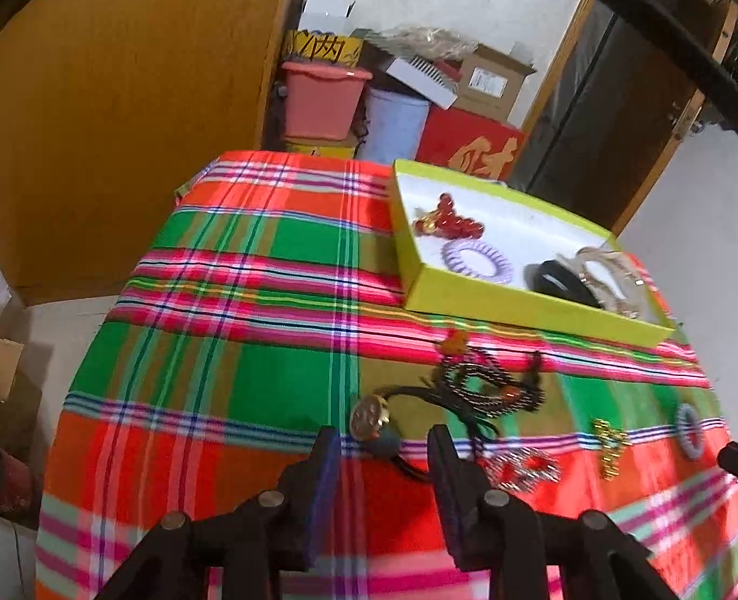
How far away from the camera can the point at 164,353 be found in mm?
139

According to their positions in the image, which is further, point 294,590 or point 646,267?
point 646,267

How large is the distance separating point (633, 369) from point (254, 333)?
291 mm

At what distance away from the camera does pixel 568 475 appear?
138 mm

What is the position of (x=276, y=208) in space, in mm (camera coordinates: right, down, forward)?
(-70, -70, 241)

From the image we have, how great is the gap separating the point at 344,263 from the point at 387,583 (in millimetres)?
178

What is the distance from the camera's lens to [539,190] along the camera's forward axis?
5.719 feet

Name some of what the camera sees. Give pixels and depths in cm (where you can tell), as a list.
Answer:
- black beaded necklace (477, 387)
- round metal charm (369, 416): 13.1 cm
- wooden wardrobe (119, 131)

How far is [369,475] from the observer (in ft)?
0.401

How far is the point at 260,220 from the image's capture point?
8.96 inches

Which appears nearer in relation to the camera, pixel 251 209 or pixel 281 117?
pixel 251 209

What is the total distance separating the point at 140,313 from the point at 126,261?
695mm

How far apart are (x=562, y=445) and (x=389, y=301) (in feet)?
0.434

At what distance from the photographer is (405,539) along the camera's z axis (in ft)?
0.347

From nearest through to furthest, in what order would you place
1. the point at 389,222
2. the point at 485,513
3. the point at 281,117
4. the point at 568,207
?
the point at 485,513, the point at 389,222, the point at 281,117, the point at 568,207

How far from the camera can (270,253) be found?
8.07 inches

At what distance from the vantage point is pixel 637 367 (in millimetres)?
218

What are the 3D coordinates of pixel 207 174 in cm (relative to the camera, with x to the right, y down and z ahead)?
(-14.8, -11.9, 26.7)
